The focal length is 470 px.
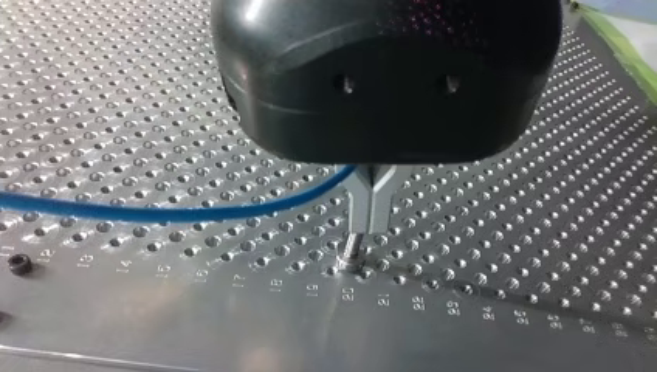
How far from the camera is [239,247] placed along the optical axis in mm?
272

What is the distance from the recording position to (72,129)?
0.32m

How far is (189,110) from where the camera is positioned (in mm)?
363

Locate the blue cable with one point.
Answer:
(155,213)

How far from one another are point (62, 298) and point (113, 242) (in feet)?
0.13

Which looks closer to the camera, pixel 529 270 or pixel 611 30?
pixel 529 270

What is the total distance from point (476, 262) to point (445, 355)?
7.4cm

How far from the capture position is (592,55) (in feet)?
1.98

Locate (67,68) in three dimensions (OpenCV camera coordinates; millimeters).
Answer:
(-213, -105, 377)

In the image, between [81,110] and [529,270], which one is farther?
[81,110]

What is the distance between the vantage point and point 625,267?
0.32 meters

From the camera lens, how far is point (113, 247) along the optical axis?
25.8 centimetres

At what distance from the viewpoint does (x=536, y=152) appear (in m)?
0.40

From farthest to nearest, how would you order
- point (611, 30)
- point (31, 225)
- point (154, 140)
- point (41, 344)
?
point (611, 30) → point (154, 140) → point (31, 225) → point (41, 344)

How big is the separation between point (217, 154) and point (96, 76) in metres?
0.13

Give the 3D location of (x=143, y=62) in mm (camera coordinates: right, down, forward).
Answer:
(-163, -118, 404)

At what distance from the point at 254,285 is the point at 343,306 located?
4.9cm

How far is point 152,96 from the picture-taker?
37.1 cm
